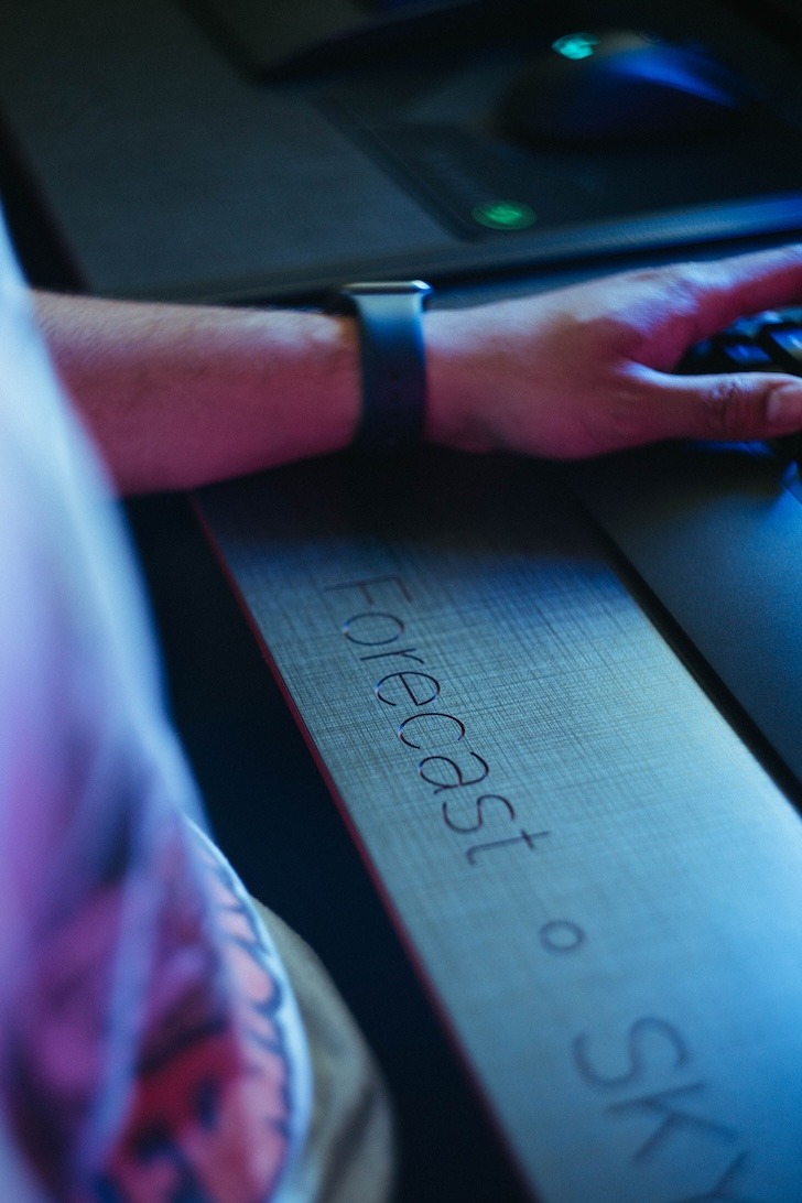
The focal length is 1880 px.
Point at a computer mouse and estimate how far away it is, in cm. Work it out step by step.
Position in the image: (619, 90)
Edges: (504, 100), (745, 86)
Size in pixels = √((745 − 504)² + (100 − 86)²) = 241 px
True size ≈ 11.2 cm
Depth = focal length × true size / size in pixels = 1880 × 11.2 / 241 = 87.4 cm
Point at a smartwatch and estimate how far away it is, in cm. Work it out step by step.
Position in the image: (390, 362)
Edges: (387, 280), (393, 454)
Size in pixels = √((393 − 387)² + (454 − 280)²) = 174 px
True size ≈ 6.7 cm
Depth = focal length × true size / size in pixels = 1880 × 6.7 / 174 = 72.4 cm
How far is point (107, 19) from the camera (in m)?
0.99
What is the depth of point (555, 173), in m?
0.85
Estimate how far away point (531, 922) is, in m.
0.56
